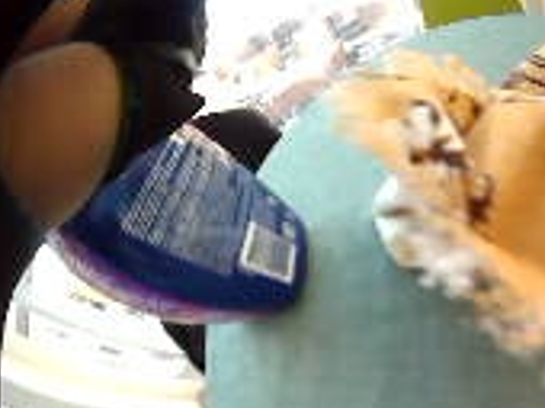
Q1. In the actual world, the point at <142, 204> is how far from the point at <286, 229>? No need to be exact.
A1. roughly 10cm

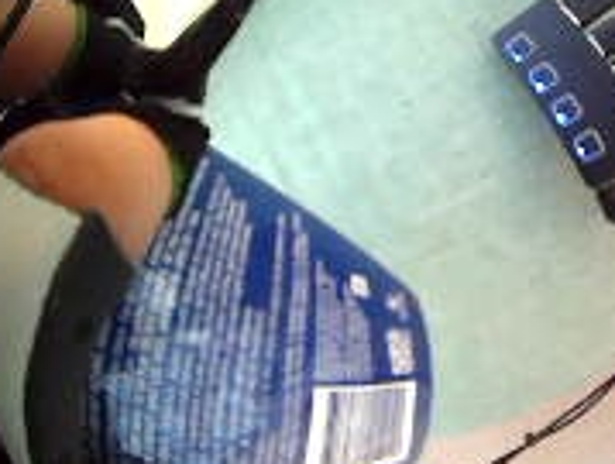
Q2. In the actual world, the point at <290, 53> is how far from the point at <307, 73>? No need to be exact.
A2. roughly 2cm

